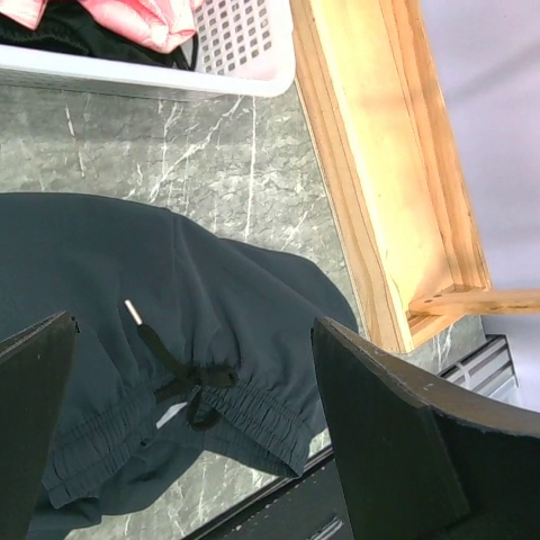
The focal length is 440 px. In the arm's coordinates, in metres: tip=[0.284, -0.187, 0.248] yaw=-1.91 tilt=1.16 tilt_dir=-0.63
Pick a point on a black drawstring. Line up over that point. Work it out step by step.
Black drawstring: pixel (221, 377)
Spot straight below the gripper: (38, 340)
Error right in the image: about 0.129 m
Error up in the image: about -0.027 m
Image right, in the arm's axes = (cos(yaw), sin(yaw)) = (cos(-1.91), sin(-1.91)) = (-0.333, -0.943)
Image up, in the arm's axes = (-sin(yaw), cos(yaw)) = (0.943, -0.333)
Move = error right * image right + error up * image up = 0.129 * (-0.333, -0.943) + (-0.027) * (0.943, -0.333) = (-0.068, -0.113) m
Goal = tip + move = (0.284, -0.187) + (-0.068, -0.113) = (0.216, -0.300) m
Distance to move = sqrt((-0.068)^2 + (-0.113)^2) = 0.132 m
Lined up before the move (within 0.02 m)? 0.132 >= 0.02, so no
